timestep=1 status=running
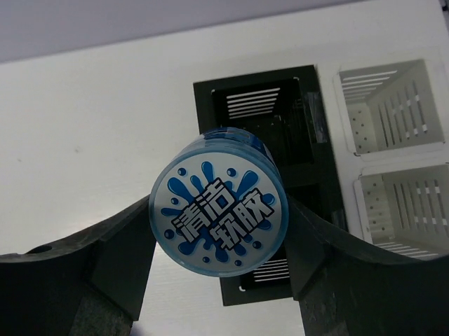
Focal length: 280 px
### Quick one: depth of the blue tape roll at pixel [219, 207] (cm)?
11.9

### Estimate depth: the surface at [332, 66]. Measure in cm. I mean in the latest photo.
23.6

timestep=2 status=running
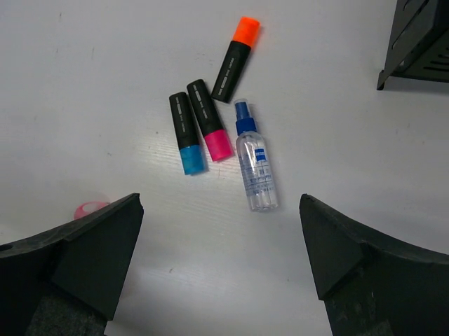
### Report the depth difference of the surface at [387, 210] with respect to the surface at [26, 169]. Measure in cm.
-11.0

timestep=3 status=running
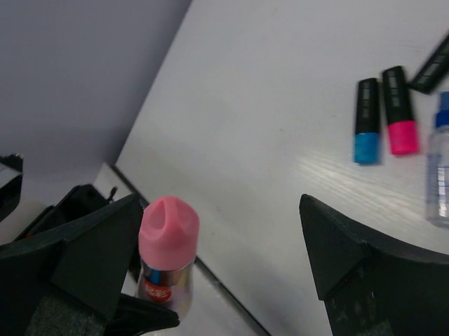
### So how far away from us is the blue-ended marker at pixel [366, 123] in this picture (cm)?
31.2

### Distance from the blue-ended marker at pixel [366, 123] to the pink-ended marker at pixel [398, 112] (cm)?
3.3

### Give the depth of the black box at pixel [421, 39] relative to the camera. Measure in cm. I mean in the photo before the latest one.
20.3

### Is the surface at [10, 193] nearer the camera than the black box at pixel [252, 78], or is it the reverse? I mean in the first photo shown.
black box at pixel [252, 78]

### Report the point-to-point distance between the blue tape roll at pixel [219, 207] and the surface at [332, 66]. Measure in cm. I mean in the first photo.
18.1

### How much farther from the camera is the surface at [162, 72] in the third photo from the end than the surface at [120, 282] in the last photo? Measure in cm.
25.6

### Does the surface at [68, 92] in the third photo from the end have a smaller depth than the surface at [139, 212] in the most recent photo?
no

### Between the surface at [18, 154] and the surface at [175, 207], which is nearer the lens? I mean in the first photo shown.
surface at [175, 207]

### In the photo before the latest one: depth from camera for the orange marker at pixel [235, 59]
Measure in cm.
33.0

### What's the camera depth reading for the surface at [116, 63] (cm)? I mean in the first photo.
38.2

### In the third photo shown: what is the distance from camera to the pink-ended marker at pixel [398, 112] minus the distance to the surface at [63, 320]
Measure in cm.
21.1

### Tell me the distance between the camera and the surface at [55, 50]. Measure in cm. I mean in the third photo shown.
58.5

